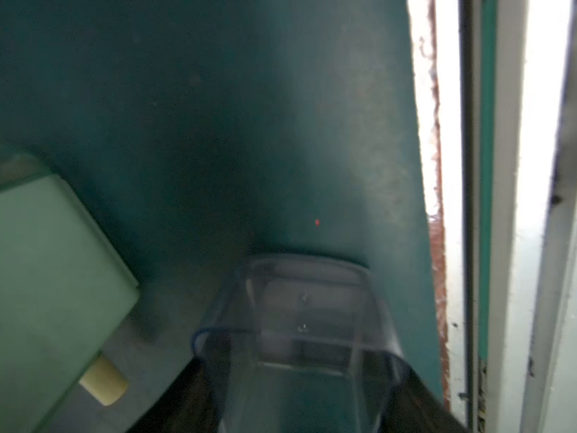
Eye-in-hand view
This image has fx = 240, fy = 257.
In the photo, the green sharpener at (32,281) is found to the left of the gripper.
